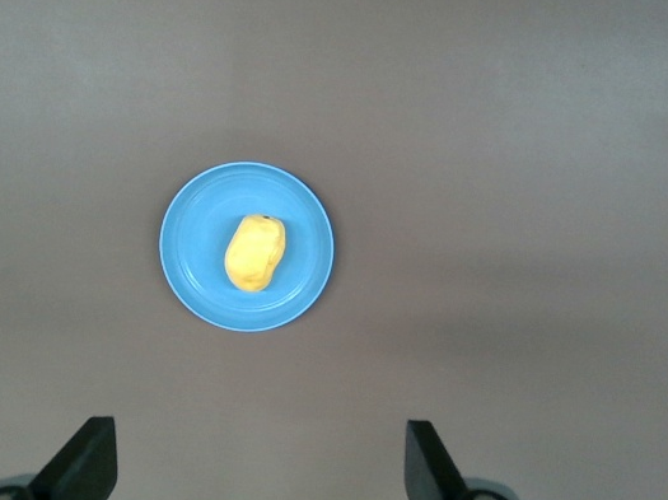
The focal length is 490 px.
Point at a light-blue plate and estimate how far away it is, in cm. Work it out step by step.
Location: (202, 216)
Edge pixels: (185, 185), (307, 307)
Size in pixels = sqrt((307 - 185)^2 + (307 - 185)^2) = 173 px
Physical size: about 19.7 cm
Distance = focal length * physical size / size in pixels = 490 * 19.7 / 173 = 55.8 cm
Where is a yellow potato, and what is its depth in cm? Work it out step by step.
Location: (253, 252)
Edge pixels: (238, 288), (271, 217)
Size in pixels = sqrt((271 - 238)^2 + (288 - 217)^2) = 78 px
Physical size: about 8.8 cm
Distance = focal length * physical size / size in pixels = 490 * 8.8 / 78 = 55.3 cm
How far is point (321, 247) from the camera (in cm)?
57.0
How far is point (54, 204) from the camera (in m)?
0.579
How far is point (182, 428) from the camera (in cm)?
63.7
